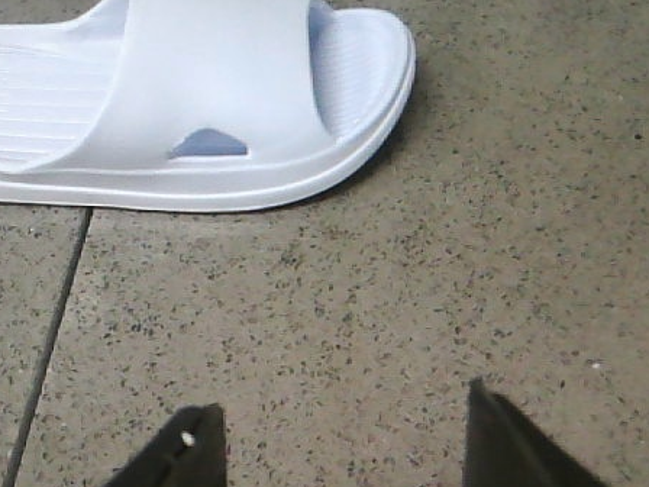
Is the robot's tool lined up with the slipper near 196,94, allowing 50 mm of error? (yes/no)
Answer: No
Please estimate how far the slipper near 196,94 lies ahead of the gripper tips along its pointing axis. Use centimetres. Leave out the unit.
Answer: 18.0
